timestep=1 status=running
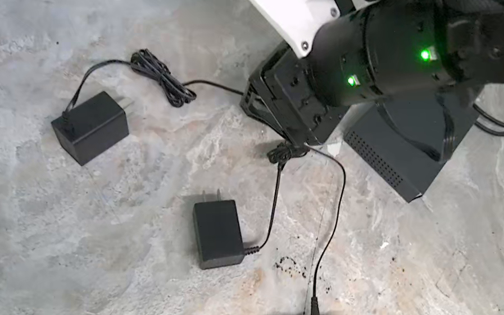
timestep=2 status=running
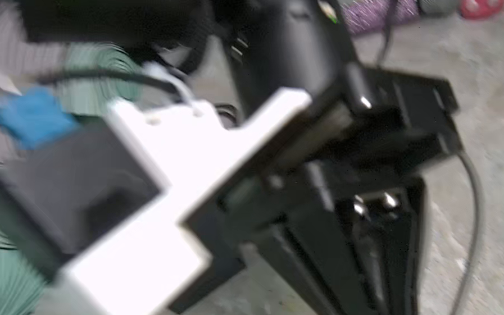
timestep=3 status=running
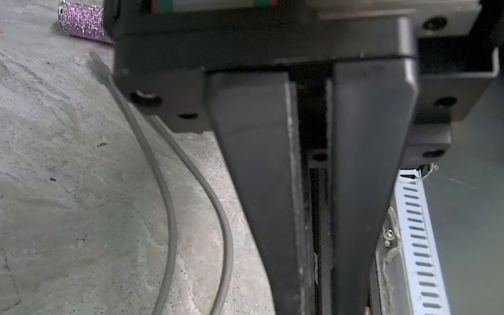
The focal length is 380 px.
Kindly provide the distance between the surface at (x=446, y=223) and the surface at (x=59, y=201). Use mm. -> The distance of the surface at (x=446, y=223) from the surface at (x=59, y=201) is about 397 millimetres.
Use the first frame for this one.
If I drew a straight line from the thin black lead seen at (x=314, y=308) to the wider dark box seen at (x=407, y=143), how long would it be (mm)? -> The real-world distance between the thin black lead seen at (x=314, y=308) and the wider dark box seen at (x=407, y=143) is approximately 205 millimetres.
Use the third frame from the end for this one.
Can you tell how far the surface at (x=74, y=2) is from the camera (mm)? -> Measured from the camera, the surface at (x=74, y=2) is 439 millimetres away.
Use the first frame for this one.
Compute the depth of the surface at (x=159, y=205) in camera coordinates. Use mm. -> From the lens, the surface at (x=159, y=205) is about 349 millimetres away.
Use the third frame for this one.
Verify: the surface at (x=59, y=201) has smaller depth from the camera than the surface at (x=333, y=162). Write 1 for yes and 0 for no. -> 0
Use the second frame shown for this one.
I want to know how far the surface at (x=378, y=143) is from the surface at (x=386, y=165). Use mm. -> The straight-line distance between the surface at (x=378, y=143) and the surface at (x=386, y=165) is 20 millimetres.
